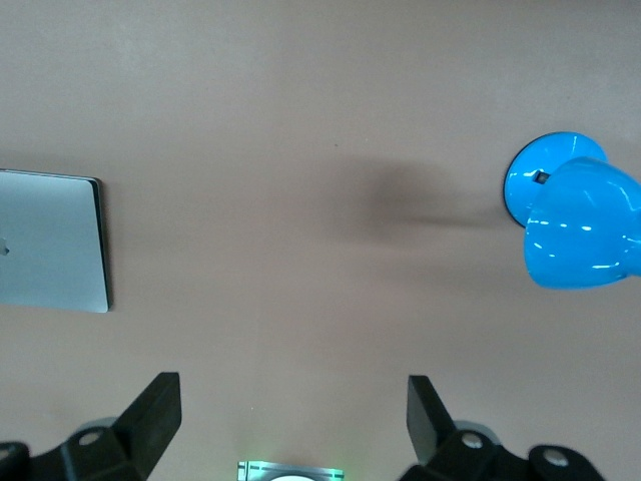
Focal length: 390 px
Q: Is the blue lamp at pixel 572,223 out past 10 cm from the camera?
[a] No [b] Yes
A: b
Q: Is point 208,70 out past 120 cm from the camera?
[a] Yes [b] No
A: b
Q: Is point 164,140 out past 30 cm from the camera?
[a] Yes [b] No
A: a
